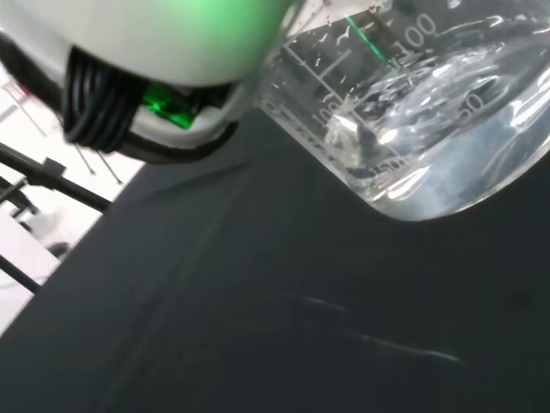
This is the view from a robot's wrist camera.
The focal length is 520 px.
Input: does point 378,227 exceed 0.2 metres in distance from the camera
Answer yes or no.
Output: Yes
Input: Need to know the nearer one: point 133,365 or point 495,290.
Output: Point 495,290
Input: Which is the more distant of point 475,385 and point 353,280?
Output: Point 353,280
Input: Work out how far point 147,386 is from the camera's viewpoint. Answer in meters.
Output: ~0.365 metres
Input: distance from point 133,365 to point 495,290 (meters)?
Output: ~0.260 metres
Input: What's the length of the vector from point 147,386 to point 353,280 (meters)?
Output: ~0.161 metres
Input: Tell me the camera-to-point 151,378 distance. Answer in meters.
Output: ~0.370 metres
